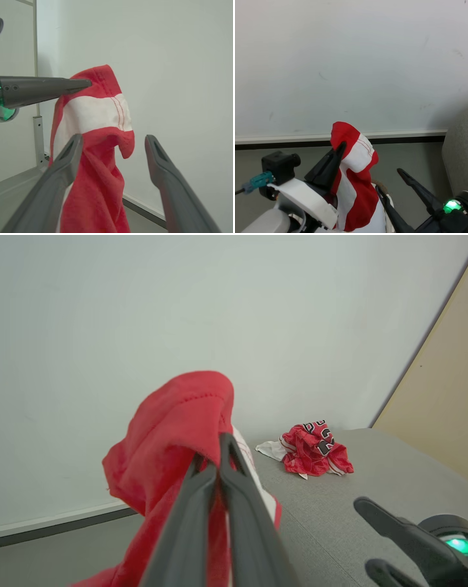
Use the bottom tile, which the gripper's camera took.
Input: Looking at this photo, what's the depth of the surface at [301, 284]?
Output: 71.9 centimeters
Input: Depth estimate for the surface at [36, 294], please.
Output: 36.4 centimeters
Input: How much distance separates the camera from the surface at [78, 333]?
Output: 42.7 centimeters
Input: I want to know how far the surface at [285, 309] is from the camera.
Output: 72.6 centimeters
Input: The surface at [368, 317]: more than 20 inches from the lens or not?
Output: yep
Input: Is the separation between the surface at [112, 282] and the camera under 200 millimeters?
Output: nope
